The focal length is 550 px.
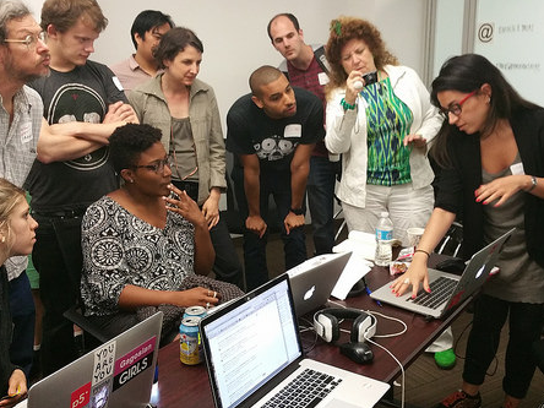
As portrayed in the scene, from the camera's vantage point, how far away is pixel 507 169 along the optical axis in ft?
6.70

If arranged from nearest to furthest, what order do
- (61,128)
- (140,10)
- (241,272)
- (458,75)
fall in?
(458,75), (61,128), (241,272), (140,10)

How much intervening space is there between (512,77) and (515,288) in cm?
333

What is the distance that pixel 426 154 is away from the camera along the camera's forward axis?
269 centimetres

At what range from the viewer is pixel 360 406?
1362mm

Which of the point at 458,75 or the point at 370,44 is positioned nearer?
the point at 458,75

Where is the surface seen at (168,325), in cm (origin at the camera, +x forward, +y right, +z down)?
(198, -37, 43)

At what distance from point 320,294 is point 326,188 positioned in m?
1.64

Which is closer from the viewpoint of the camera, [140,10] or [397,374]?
[397,374]

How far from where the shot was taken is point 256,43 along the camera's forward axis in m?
4.86

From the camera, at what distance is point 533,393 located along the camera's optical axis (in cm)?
259

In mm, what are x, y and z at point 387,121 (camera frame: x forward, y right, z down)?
(2663, 567, -402)

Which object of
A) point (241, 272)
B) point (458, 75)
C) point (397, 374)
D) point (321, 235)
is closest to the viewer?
point (397, 374)

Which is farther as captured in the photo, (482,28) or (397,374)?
(482,28)

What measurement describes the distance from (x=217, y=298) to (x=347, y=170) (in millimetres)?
1097

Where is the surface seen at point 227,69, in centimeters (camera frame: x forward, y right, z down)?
(477, -38, -116)

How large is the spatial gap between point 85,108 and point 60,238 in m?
0.69

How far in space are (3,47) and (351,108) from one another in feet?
4.67

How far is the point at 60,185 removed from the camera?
2442 mm

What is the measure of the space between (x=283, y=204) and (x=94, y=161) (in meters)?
1.17

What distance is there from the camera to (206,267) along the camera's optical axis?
237 centimetres

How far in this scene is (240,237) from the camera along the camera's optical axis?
5.08m

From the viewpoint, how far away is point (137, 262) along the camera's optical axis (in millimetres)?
2102
